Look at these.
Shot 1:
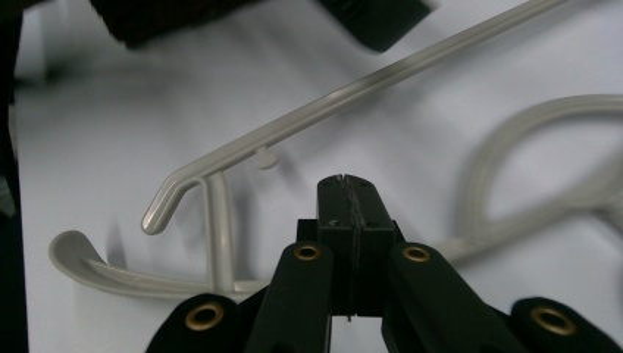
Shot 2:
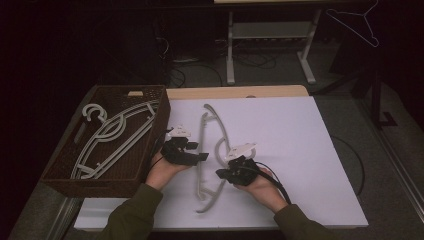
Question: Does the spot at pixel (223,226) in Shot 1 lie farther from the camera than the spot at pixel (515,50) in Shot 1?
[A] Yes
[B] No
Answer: B

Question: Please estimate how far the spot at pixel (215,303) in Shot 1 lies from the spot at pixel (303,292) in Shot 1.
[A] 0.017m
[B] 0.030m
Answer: A

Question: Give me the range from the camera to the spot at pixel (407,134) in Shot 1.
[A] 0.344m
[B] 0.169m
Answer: B

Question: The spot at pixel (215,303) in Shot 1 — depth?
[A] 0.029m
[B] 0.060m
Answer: B

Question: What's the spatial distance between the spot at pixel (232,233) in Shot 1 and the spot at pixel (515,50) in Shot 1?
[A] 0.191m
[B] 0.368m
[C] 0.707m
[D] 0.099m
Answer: A

